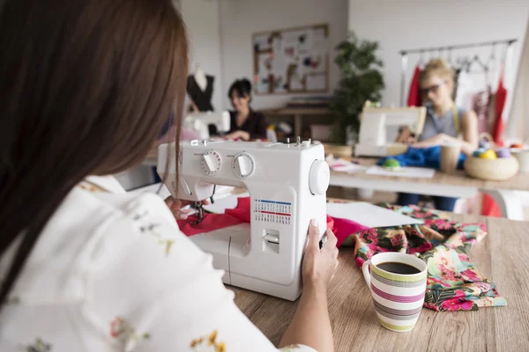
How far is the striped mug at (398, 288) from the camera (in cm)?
64.0
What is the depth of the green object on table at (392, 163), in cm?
197.0
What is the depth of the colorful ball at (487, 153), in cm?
167.9
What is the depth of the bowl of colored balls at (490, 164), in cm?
167.6
